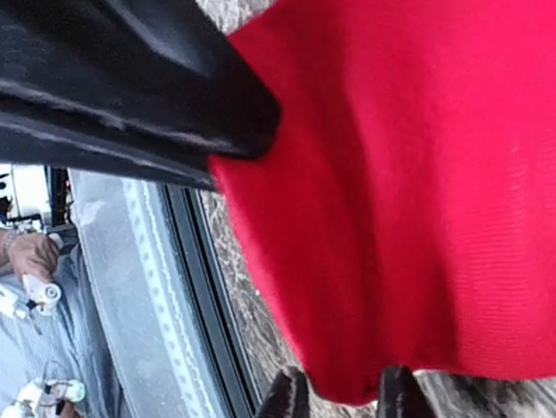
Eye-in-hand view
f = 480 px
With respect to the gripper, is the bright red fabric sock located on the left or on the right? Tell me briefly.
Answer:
Right, judging by the image.
